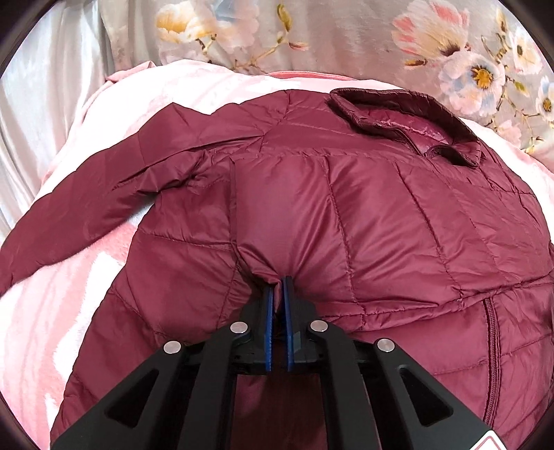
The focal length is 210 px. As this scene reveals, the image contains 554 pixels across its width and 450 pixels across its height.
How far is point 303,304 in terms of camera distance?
0.091m

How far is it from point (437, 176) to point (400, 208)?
8.0cm

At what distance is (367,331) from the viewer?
0.318 feet

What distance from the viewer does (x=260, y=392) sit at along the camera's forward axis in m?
0.079

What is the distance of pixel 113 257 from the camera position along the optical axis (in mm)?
131

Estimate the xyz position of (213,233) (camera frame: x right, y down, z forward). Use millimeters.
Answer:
(-42, 1, 136)

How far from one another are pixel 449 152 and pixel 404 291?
0.238 meters

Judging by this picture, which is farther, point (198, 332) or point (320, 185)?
point (320, 185)

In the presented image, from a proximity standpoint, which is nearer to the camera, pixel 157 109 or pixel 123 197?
pixel 123 197

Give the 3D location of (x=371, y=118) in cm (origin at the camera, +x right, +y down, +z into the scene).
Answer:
(12.1, -14.7, 23.1)

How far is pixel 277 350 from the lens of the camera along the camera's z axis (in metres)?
0.093

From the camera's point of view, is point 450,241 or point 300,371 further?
point 450,241

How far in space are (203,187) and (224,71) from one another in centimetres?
38.7

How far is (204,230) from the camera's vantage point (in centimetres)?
13.7

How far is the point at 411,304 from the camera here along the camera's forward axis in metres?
0.098

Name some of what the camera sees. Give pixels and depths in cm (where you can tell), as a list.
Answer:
- maroon quilted jacket (381, 225): 11.8 cm
- floral sheet (311, 35)
- pink blanket (52, 328)

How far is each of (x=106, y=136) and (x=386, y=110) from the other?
1.451 feet

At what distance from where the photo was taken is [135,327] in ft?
0.305
